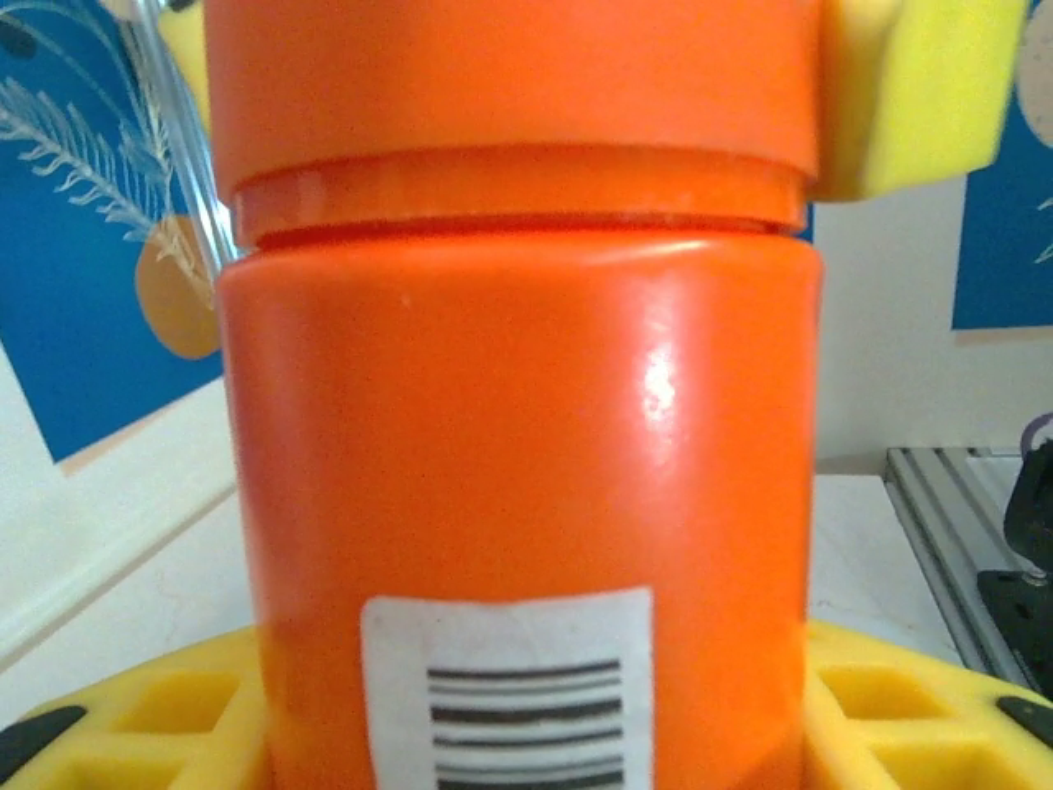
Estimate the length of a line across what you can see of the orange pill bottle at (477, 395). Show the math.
Real span ≈ 4.9 cm
Edges: (231, 395), (811, 395)
Span in pixels = 811 - 231 = 580 px
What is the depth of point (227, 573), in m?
0.607
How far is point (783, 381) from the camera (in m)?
0.052
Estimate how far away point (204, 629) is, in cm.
53.3
